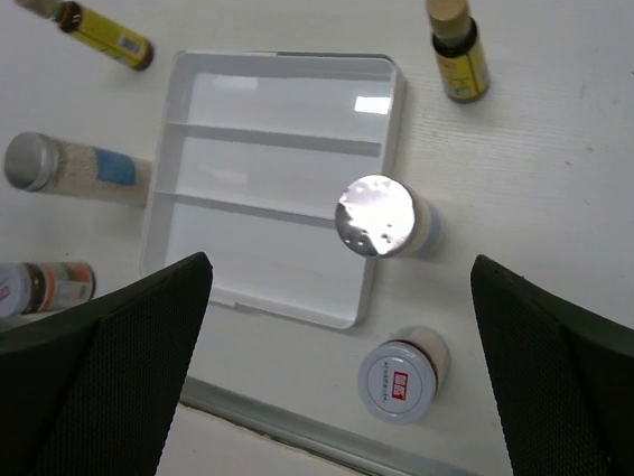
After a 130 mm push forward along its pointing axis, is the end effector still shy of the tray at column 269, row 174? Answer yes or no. Yes.
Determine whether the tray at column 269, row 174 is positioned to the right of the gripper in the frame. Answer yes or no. No.
